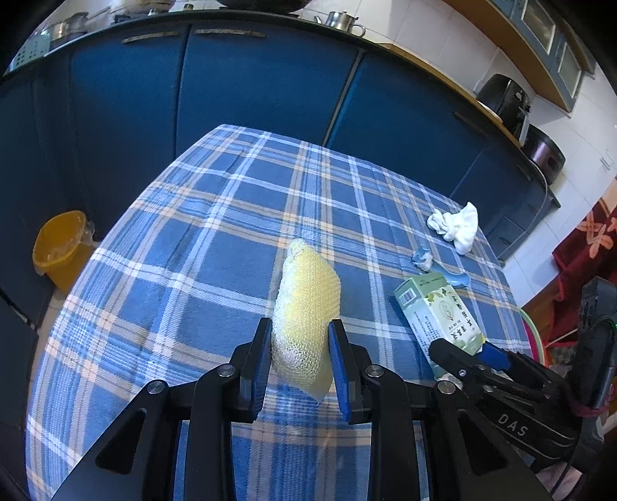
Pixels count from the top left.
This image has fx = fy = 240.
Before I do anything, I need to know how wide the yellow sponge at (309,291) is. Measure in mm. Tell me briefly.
Side to side, the width of the yellow sponge at (309,291) is about 29 mm.
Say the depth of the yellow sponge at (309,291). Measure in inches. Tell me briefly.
The depth of the yellow sponge at (309,291) is 5 in.
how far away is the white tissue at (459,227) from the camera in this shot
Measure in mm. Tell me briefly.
The white tissue at (459,227) has a depth from the camera of 283 mm.
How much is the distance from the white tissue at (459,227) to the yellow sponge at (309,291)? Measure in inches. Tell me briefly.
Straight-line distance, the white tissue at (459,227) to the yellow sponge at (309,291): 11 in.
